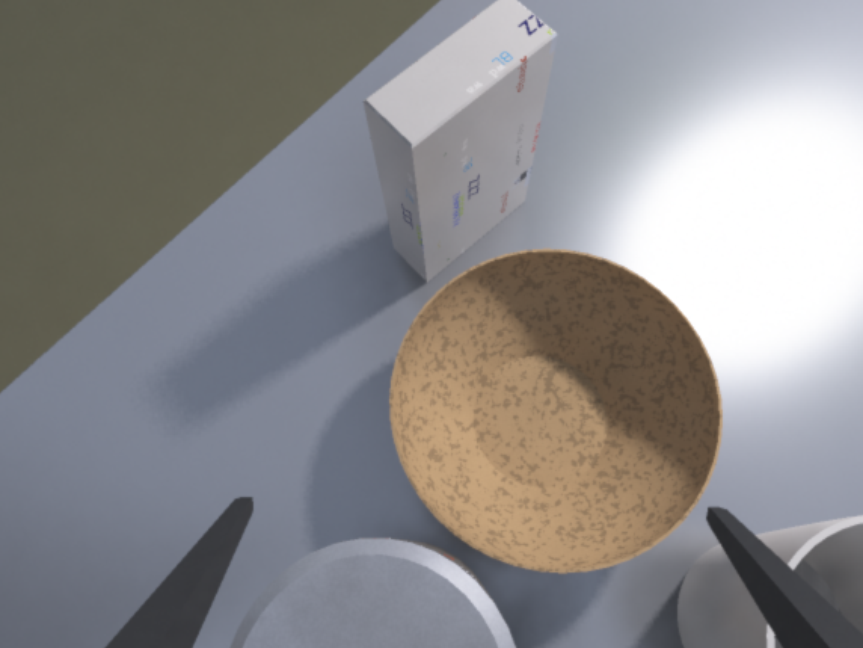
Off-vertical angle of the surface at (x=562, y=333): 50°
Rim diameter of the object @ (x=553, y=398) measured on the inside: 0.120 m
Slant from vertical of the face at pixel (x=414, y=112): 90°
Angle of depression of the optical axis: 70°
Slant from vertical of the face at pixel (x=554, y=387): 90°
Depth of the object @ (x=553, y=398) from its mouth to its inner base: 0.040 m
